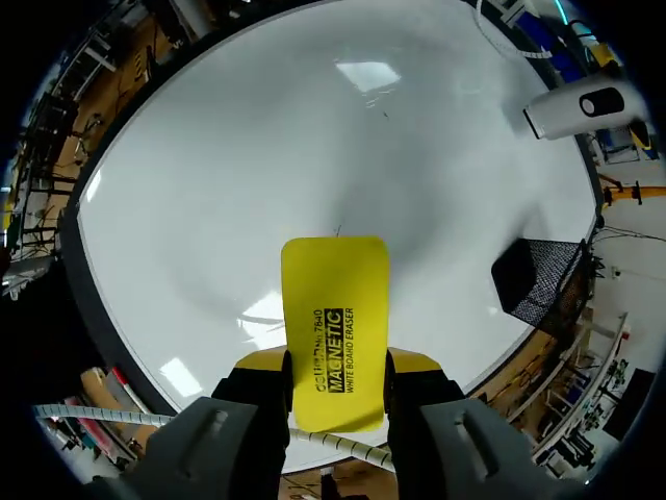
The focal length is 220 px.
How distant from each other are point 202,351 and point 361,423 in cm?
19.7

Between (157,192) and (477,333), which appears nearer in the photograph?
(157,192)

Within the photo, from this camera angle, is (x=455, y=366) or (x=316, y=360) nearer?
(x=316, y=360)

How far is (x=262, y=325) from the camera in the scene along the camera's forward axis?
7.64 inches

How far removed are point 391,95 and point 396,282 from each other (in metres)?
0.191

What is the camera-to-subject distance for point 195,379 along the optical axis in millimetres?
197

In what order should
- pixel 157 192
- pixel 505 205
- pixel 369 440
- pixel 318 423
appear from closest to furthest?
1. pixel 318 423
2. pixel 157 192
3. pixel 505 205
4. pixel 369 440

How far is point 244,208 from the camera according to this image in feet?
0.599

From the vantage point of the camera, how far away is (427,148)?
18.6 centimetres

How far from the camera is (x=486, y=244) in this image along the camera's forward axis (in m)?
0.199

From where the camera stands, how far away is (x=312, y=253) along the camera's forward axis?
90mm

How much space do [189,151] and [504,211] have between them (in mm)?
352

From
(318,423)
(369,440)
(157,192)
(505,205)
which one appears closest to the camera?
(318,423)

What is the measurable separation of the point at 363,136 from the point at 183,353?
0.306 meters

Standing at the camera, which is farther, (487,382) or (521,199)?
(487,382)

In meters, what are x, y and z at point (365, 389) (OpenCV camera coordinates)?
(0.013, 0.061, 0.086)

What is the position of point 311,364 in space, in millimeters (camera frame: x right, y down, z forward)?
(-12, 48, 88)

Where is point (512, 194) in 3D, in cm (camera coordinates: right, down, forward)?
(21.0, -7.3, 19.6)

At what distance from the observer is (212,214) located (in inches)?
7.12

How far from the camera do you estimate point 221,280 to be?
0.188 meters

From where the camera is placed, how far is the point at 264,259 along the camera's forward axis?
0.618 feet

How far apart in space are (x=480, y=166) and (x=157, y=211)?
0.357m

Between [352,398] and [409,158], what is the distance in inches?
7.72
